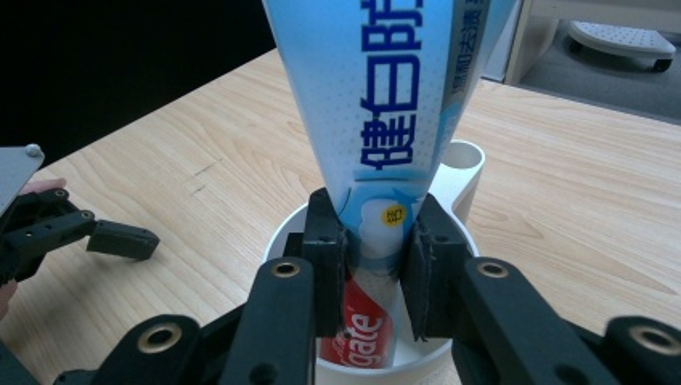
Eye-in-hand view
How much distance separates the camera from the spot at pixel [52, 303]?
23.3 cm
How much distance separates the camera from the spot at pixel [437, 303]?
7.9 cm
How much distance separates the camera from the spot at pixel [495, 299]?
6.3 cm
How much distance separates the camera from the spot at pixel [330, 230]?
8.2 cm
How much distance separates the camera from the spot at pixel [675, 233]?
22.7 cm
